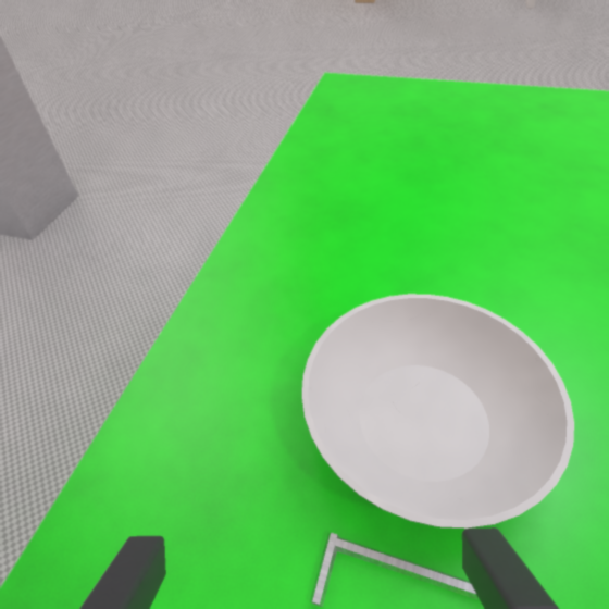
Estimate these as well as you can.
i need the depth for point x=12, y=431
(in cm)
98.5cm
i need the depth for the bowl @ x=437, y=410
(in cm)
25.2cm
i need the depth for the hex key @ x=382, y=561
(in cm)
20.2cm
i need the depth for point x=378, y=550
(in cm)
20.7cm
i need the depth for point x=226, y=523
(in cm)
22.1cm
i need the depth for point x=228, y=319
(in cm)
30.9cm
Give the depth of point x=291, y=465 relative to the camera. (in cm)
23.9cm
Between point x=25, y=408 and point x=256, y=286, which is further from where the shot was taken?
Point x=25, y=408
